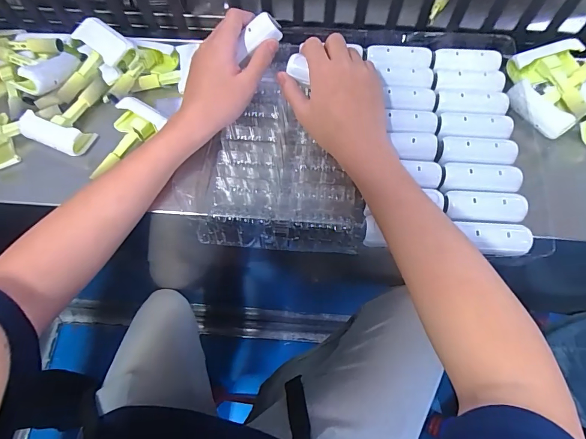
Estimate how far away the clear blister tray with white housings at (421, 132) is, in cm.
42.3
